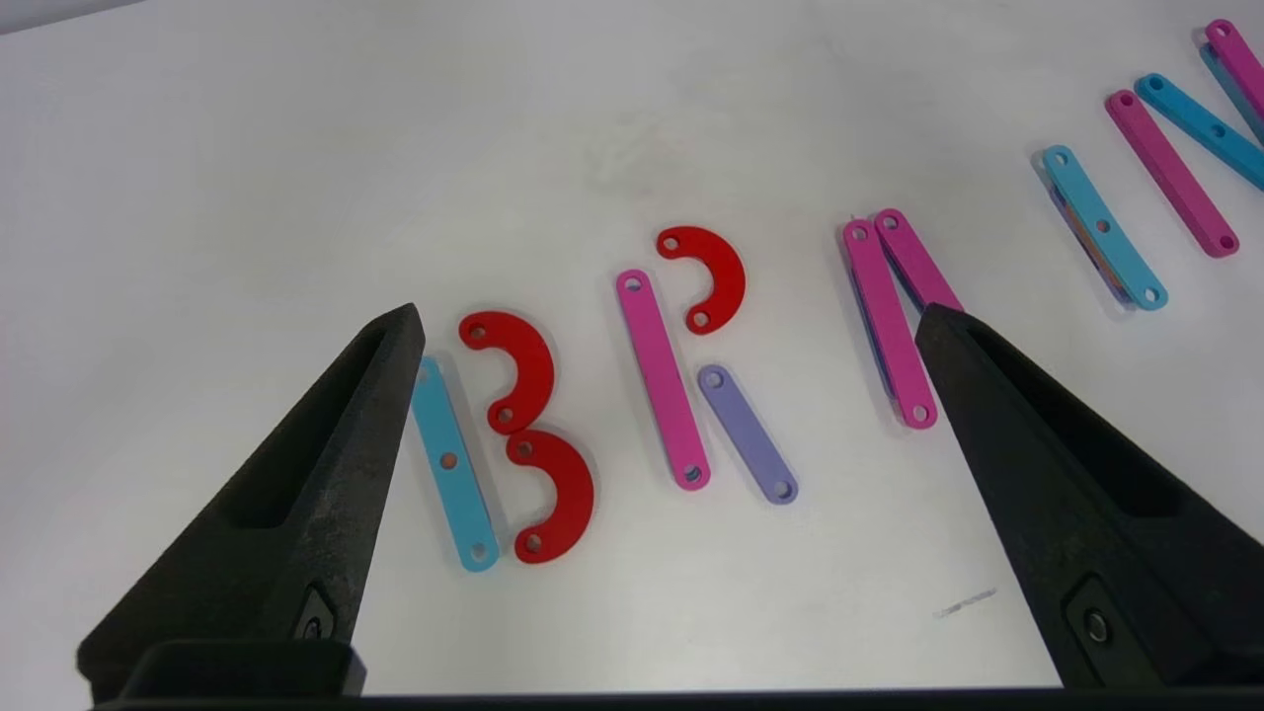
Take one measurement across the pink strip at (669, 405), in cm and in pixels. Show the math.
Physical size ≈ 13.1 cm
Opposite edges: (628, 271), (696, 489)
Size in pixels = √((696 - 628)² + (489 - 271)²) = 228 px
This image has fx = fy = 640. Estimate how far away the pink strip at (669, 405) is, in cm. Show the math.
Depth = focal length × physical size / size in pixels = 640 × 13.1 / 228 = 36.8 cm
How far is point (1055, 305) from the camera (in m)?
0.39
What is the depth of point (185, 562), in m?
0.07
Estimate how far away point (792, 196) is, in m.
0.40
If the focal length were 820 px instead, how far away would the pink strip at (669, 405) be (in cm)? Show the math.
Depth = focal length × physical size / size in pixels = 820 × 13.1 / 228 = 47.1 cm
